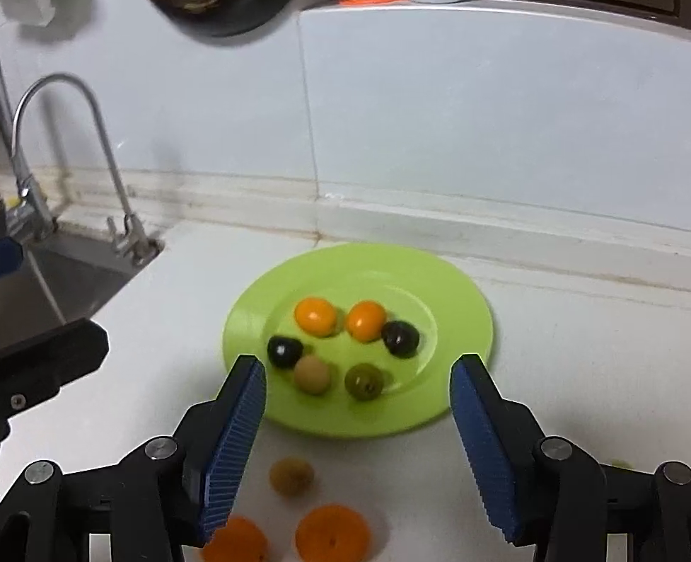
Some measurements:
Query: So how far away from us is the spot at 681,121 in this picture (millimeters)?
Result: That's 279 millimeters.
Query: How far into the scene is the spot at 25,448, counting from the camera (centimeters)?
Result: It's roughly 27.7 centimeters from the lens.
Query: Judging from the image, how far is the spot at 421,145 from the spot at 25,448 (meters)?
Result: About 0.456 meters.
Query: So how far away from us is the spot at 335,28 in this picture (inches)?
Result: Depth: 13.9 inches.
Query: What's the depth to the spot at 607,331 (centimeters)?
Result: 33.4 centimeters or so.
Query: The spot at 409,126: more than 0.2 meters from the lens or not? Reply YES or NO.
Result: YES
